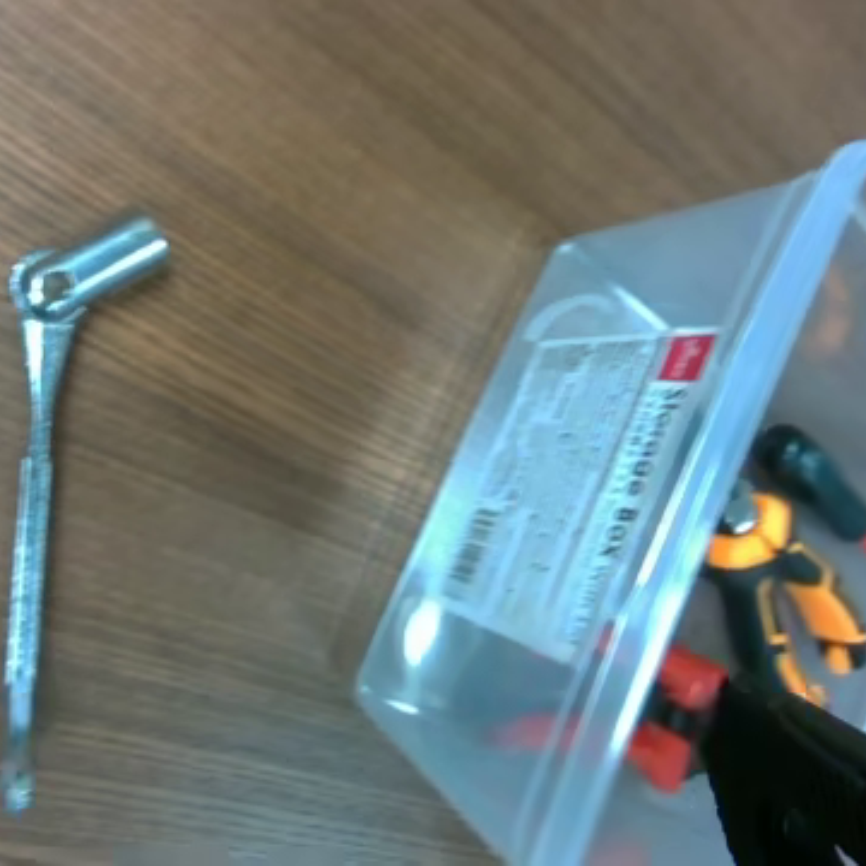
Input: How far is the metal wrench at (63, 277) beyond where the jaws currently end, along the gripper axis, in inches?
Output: 3.8 inches.
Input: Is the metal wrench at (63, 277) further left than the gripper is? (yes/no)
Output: Yes.
